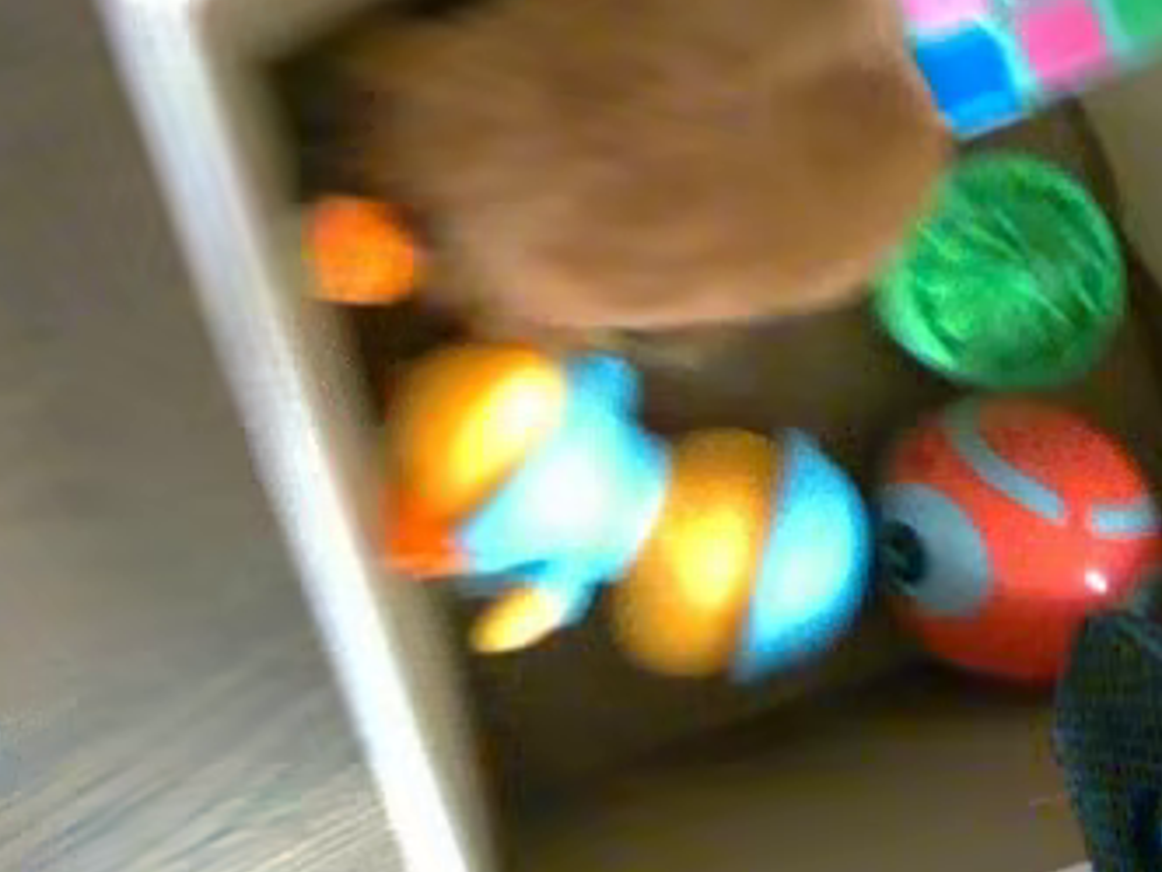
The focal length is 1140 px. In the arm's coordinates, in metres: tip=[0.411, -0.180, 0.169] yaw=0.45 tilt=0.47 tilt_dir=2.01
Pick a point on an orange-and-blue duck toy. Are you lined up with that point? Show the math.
Orange-and-blue duck toy: pixel (551, 506)
Spot straight below the gripper: (520, 462)
Error right in the picture ≈ 0.006 m
Error up in the picture ≈ -0.008 m
Picture right, in the arm's axes = (cos(yaw), sin(yaw)) = (cos(0.45), sin(0.45)) = (0.900, 0.435)
Picture up, in the arm's axes = (-sin(yaw), cos(yaw)) = (-0.435, 0.900)
Move = error right * picture right + error up * picture up = 0.006 * (0.900, 0.435) + (-0.008) * (-0.435, 0.900) = (0.009, -0.005) m
New position = tip + move = (0.411, -0.180) + (0.009, -0.005) = (0.420, -0.185) m
Length of the move = sqrt(0.009^2 + (-0.005)^2) = 0.010 m
Lined up (within 0.02 m)? 0.010 < 0.02, so yes
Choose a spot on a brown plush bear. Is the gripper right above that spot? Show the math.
Brown plush bear: pixel (652, 138)
Spot straight below the gripper: (520, 462)
Error right in the picture ≈ 0.022 m
Error up in the picture ≈ 0.058 m
Picture right, in the arm's axes = (cos(yaw), sin(yaw)) = (cos(0.45), sin(0.45)) = (0.900, 0.435)
Picture up, in the arm's axes = (-sin(yaw), cos(yaw)) = (-0.435, 0.900)
Move = error right * picture right + error up * picture up = 0.022 * (0.900, 0.435) + 0.058 * (-0.435, 0.900) = (-0.005, 0.062) m
New position = tip + move = (0.411, -0.180) + (-0.005, 0.062) = (0.406, -0.118) m
Length of the move = sqrt((-0.005)^2 + 0.062^2) = 0.062 m
Lined up (within 0.02 m)? 0.062 >= 0.02, so no
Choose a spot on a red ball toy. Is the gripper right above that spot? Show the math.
Red ball toy: pixel (1020, 520)
Spot straight below the gripper: (520, 462)
Error right in the picture ≈ 0.103 m
Error up in the picture ≈ -0.013 m
Picture right, in the arm's axes = (cos(yaw), sin(yaw)) = (cos(0.45), sin(0.45)) = (0.900, 0.435)
Picture up, in the arm's axes = (-sin(yaw), cos(yaw)) = (-0.435, 0.900)
Move = error right * picture right + error up * picture up = 0.103 * (0.900, 0.435) + (-0.013) * (-0.435, 0.900) = (0.098, 0.033) m
New position = tip + move = (0.411, -0.180) + (0.098, 0.033) = (0.509, -0.147) m
Length of the move = sqrt(0.098^2 + 0.033^2) = 0.103 m
Lined up (within 0.02 m)? 0.103 >= 0.02, so no
